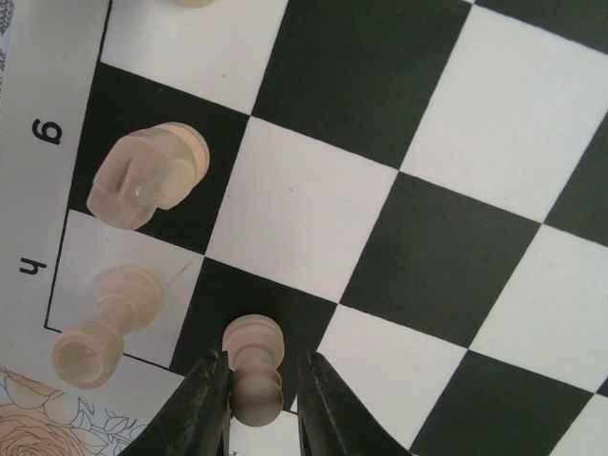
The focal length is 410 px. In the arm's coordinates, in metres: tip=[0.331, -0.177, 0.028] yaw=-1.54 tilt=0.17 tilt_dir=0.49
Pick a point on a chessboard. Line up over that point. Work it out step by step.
Chessboard: at (416, 214)
Where the gripper would land: (262, 375)
Offset right in the picture ≈ 0.037 m
Offset up in the picture ≈ 0.034 m
Picture right, in the arm's axes = (cos(yaw), sin(yaw)) = (cos(-1.54), sin(-1.54)) = (0.031, -1.000)
Picture up, in the arm's axes = (-sin(yaw), cos(yaw)) = (1.000, 0.031)
Move = offset right × picture right + offset up × picture up = 0.037 × (0.031, -1.000) + 0.034 × (1.000, 0.031) = (0.035, -0.036) m
Goal = tip + move = (0.331, -0.177) + (0.035, -0.036) = (0.366, -0.213) m
Distance to move = √(0.035² + (-0.036)²) = 0.050 m
Lined up before the move (within 0.02 m)? 0.050 ≥ 0.02, so no
